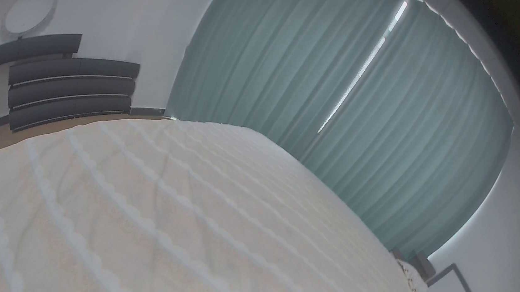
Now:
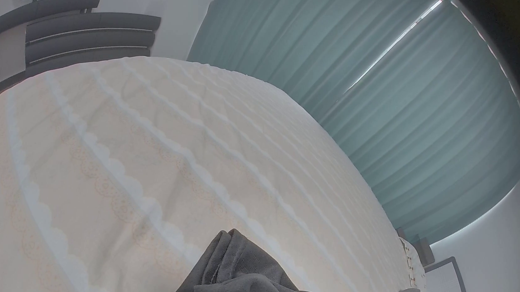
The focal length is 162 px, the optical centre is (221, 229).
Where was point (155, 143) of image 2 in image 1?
[87, 283]
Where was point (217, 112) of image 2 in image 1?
[178, 195]
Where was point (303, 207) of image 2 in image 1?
out of view
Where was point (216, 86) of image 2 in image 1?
[182, 150]
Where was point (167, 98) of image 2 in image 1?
[113, 189]
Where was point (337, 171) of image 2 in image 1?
[327, 222]
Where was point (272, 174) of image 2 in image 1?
[249, 280]
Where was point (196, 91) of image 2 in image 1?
[154, 166]
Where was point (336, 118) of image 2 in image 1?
[317, 152]
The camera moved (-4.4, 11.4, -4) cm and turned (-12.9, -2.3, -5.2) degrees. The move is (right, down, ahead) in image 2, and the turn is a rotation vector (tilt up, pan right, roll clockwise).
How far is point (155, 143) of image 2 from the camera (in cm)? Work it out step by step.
Match in image 1: (87, 283)
Lens distortion: too large to triangulate
Depth ≈ 17.1 cm
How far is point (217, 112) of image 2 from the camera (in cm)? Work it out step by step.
Match in image 1: (178, 195)
Lens distortion: too large to triangulate
Depth ≈ 27.3 cm
